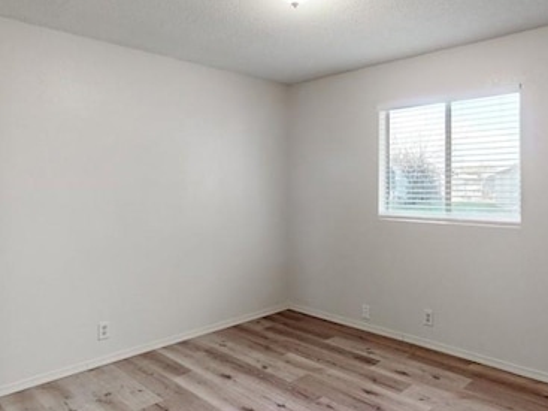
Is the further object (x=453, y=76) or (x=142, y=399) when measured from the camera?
(x=453, y=76)

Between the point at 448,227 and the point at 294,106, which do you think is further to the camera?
the point at 294,106

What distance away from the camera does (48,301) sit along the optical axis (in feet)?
10.5

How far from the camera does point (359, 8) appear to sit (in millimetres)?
2703

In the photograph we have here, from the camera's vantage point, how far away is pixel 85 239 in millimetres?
3382

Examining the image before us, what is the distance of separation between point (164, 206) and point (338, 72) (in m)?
2.18

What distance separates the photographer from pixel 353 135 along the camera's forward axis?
4.20 m

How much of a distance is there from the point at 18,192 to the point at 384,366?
298 centimetres

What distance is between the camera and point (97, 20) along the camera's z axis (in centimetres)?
300

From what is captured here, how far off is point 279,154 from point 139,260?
77.7 inches

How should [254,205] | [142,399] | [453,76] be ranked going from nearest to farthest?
1. [142,399]
2. [453,76]
3. [254,205]

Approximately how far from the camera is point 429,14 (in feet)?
9.08

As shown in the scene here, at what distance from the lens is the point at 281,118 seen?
4.84 meters

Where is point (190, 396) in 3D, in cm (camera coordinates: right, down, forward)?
(-55, 128, 290)

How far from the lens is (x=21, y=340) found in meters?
3.09

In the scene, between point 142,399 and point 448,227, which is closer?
point 142,399

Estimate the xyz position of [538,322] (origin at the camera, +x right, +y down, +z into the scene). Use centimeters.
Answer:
(194, 85, 299)

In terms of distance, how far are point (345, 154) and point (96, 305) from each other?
264 centimetres

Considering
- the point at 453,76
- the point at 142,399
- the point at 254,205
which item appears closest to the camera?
the point at 142,399

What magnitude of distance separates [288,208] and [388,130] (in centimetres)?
151

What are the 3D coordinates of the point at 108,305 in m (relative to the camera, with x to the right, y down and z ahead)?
(-1.32, 0.80, 3.51)

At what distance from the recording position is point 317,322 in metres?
4.44

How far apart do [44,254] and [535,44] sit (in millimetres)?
3902
